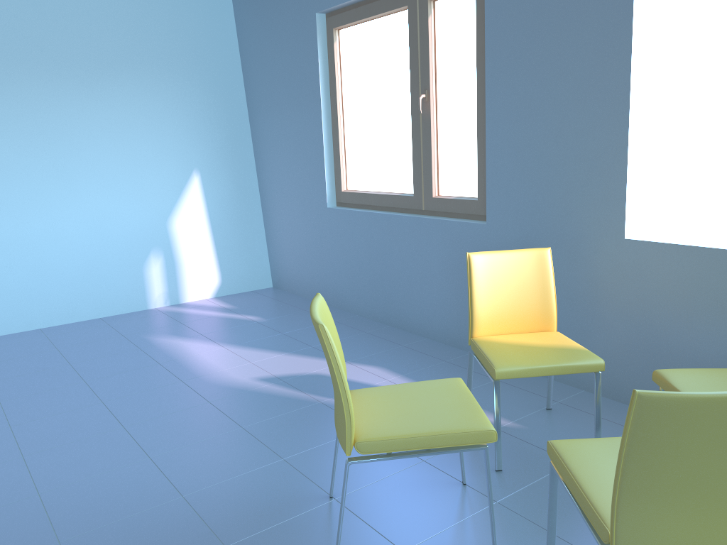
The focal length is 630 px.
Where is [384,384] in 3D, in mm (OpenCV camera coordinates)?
(101, 539, 3035)

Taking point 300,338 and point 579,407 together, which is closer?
point 579,407

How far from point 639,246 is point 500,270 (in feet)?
1.86

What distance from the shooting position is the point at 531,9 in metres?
2.75

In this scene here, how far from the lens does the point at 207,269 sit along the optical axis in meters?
4.89

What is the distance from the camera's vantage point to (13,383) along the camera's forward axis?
3288 millimetres

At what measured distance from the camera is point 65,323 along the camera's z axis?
439 cm

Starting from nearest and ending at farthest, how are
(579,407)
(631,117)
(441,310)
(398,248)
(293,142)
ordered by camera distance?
(631,117) → (579,407) → (441,310) → (398,248) → (293,142)

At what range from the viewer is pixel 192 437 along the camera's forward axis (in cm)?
257

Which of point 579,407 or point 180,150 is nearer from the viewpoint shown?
point 579,407

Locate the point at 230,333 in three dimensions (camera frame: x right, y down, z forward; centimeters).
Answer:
(-84, 38, 399)

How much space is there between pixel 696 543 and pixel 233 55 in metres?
4.72

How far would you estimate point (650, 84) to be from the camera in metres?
2.52

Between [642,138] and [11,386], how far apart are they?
3.23 metres

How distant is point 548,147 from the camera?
2.80 metres

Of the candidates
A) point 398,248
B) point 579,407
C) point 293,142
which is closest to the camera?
point 579,407

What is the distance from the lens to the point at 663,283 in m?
2.46

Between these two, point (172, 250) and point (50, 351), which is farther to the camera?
point (172, 250)

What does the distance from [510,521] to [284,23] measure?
3.68m

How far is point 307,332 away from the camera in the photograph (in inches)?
155

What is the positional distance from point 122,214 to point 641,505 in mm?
4106

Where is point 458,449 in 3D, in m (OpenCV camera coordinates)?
(0.26, 0.48, 1.70)

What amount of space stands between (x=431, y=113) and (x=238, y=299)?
7.30 ft
